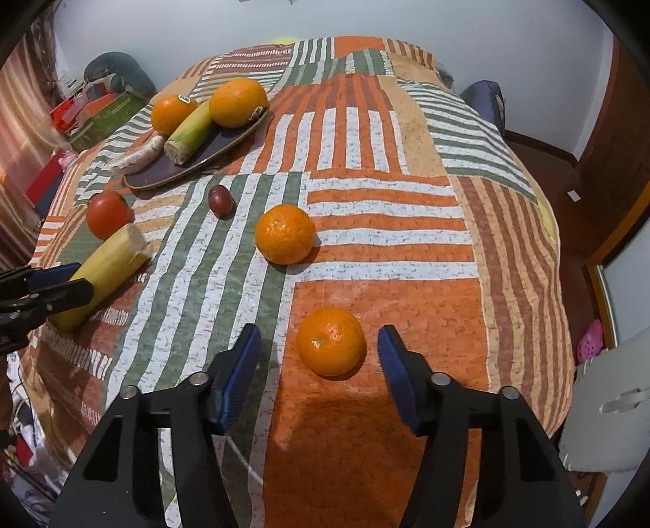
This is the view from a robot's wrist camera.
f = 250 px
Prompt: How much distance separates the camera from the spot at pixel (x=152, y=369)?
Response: 4.5 inches

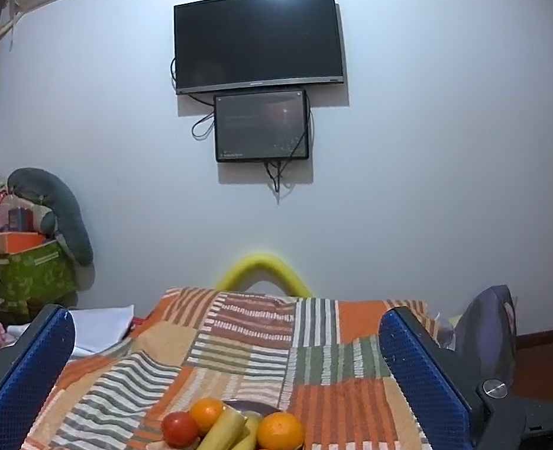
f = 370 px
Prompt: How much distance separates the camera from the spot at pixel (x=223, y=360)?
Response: 27.6 inches

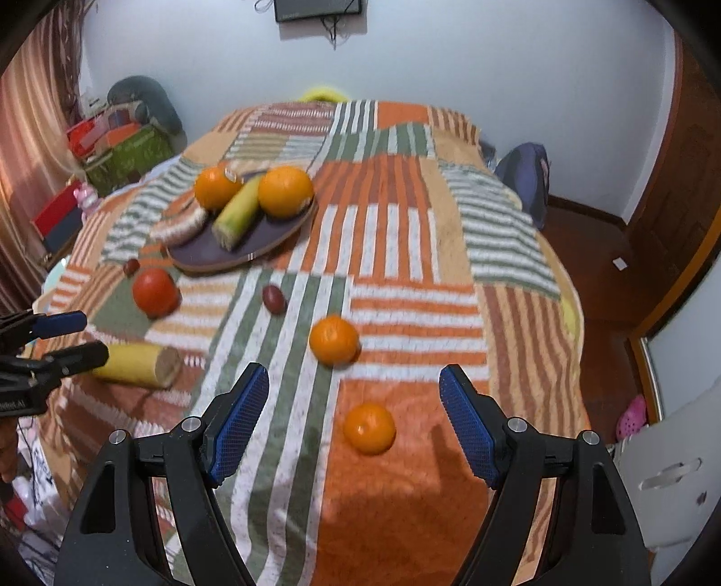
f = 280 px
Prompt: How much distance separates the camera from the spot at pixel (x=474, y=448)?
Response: 2.9 inches

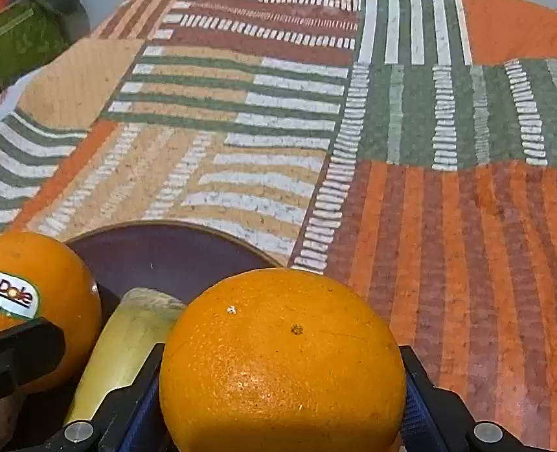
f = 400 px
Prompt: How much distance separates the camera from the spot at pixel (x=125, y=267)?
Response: 6.9 inches

